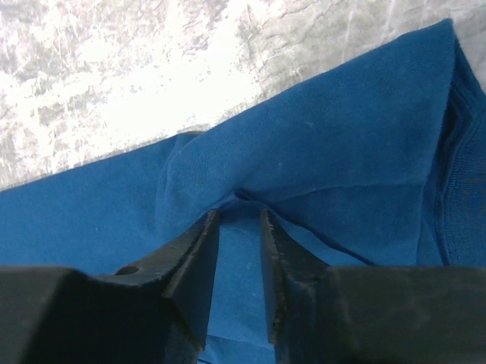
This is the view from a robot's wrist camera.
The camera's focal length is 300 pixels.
What depth does the camera see the navy t-shirt located at <342, 152> at?
[1] 13.7 centimeters
[2] 28.1 centimeters
1
How much left-right adjustment before the fingers are lined up with the navy t-shirt located at <342, 152>?
[1] left by 4.8 centimeters
[2] right by 4.8 centimeters
2
